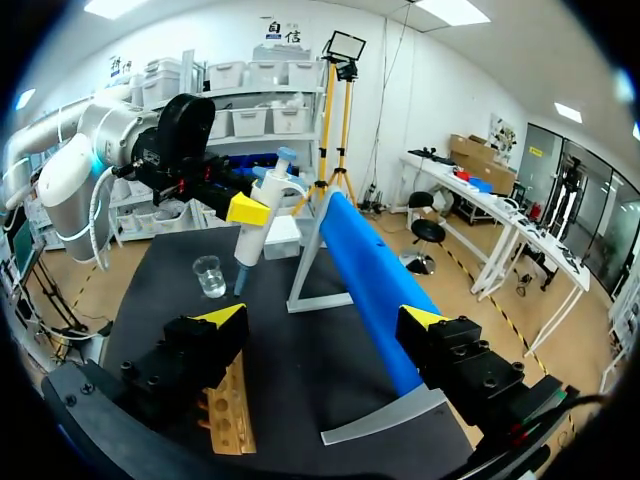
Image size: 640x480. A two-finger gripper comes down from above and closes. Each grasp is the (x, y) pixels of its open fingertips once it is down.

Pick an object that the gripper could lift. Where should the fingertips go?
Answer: [[193, 280], [226, 268]]

